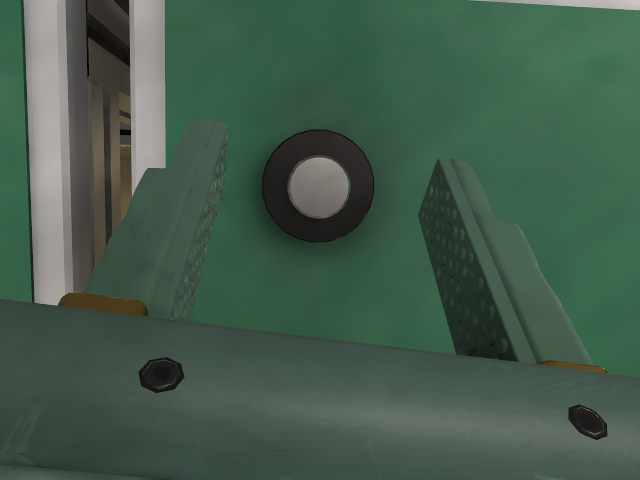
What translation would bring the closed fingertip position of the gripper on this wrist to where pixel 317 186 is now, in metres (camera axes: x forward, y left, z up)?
(0.016, 0.003, -0.003)

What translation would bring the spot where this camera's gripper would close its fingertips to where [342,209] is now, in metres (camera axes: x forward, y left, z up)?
(0.020, -0.005, -0.010)

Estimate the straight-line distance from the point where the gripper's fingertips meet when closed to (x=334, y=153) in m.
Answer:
0.020

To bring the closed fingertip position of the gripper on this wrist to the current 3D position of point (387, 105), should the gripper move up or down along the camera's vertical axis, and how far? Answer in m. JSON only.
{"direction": "up", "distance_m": 0.026}

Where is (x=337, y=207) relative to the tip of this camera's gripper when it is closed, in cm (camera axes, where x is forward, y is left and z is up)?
(1.7, -0.3, -0.9)

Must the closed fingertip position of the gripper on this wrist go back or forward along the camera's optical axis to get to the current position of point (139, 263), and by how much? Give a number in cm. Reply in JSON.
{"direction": "back", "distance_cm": 6.1}

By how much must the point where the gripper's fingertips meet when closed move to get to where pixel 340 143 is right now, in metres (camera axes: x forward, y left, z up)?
(0.018, -0.004, 0.011)

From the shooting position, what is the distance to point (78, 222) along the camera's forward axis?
188 mm

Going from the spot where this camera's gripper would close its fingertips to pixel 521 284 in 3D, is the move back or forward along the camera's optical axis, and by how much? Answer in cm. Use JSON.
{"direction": "back", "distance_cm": 4.5}

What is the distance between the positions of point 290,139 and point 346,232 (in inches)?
1.35

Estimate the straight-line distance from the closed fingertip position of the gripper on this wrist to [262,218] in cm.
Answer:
4.0

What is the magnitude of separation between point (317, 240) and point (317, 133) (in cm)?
3.4

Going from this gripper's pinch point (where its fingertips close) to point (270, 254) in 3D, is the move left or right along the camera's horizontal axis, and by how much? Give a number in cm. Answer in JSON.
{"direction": "left", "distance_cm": 1.9}

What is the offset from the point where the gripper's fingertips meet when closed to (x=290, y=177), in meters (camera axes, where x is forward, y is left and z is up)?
(0.015, 0.012, 0.000)

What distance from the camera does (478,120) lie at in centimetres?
18.5

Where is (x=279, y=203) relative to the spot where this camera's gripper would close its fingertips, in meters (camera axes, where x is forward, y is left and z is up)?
(0.018, 0.015, -0.008)

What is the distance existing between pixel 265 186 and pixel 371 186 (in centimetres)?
3.4

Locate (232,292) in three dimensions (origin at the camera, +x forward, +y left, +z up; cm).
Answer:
(18.5, 3.0, -1.8)

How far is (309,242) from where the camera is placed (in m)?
0.185

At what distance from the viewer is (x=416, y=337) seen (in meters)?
0.193
